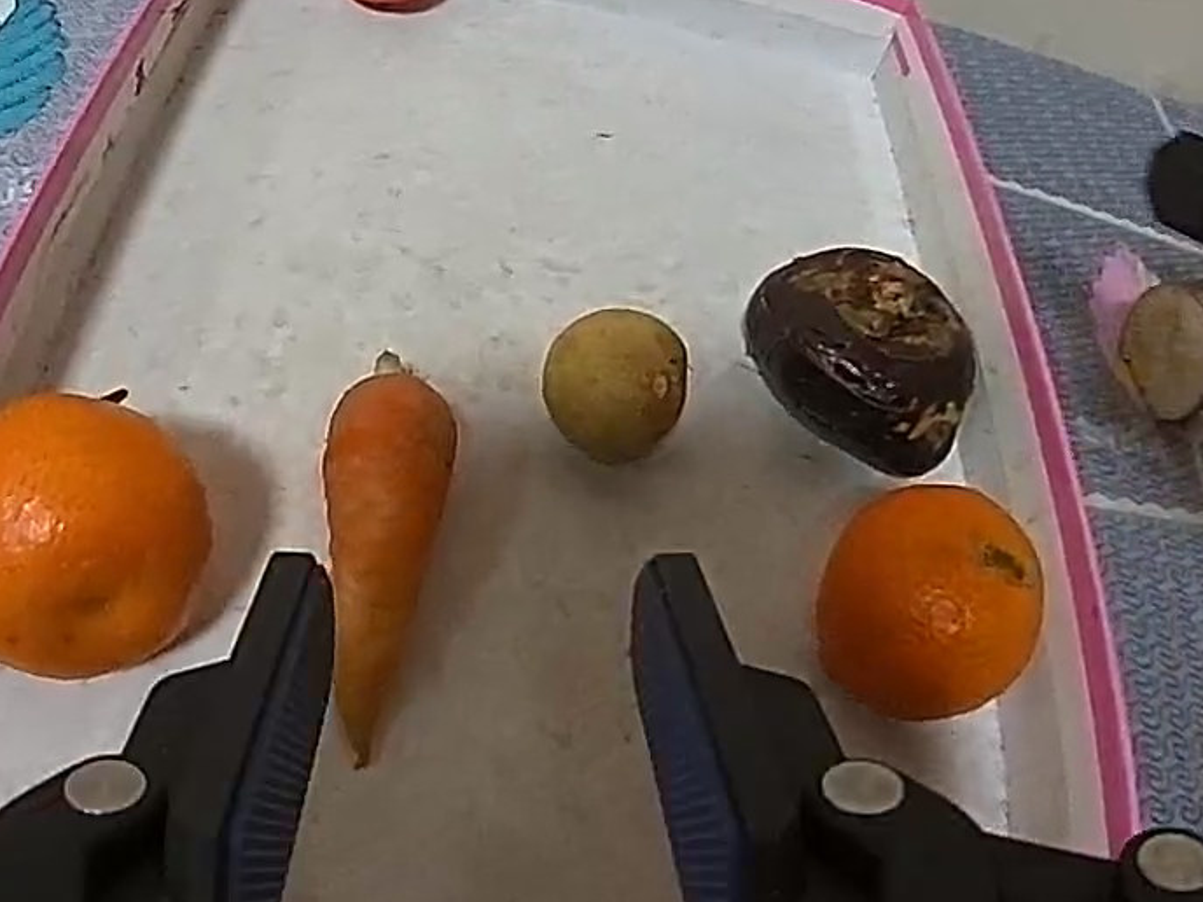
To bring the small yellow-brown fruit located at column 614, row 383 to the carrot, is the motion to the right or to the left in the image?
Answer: left
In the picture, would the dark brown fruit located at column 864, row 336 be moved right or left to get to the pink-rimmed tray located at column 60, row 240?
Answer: left
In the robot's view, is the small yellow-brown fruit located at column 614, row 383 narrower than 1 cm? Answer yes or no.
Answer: no
